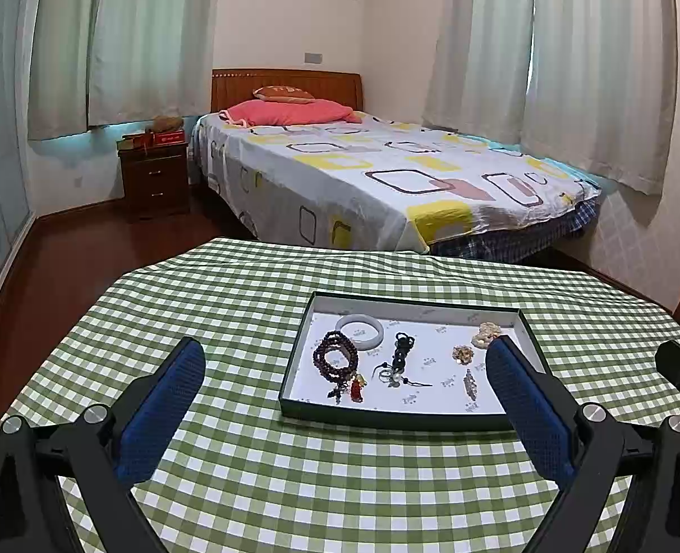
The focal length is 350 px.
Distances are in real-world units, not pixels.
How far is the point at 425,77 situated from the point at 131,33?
6.982 ft

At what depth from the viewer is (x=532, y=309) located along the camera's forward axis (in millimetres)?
547

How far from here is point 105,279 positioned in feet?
4.57

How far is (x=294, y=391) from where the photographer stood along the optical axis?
389 millimetres

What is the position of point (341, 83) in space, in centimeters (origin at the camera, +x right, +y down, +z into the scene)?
(0.6, -165.8, 266.4)

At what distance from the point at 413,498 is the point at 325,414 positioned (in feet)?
0.42

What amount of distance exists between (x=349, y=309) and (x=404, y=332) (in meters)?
0.09

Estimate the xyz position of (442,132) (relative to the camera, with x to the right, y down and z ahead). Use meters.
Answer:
(0.703, -0.972, 2.134)

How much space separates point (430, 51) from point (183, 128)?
186.6 cm

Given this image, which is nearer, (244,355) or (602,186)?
(244,355)

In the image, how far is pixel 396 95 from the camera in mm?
2486

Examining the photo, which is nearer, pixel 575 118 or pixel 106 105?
pixel 575 118

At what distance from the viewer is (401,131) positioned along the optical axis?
2027 millimetres

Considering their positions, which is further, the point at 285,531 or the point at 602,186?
the point at 602,186

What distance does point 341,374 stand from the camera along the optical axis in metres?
0.41

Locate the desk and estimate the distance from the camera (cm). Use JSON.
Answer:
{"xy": [290, 511], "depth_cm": 26.2}

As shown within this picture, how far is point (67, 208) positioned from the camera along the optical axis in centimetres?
186.7

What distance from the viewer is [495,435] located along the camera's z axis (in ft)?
1.10
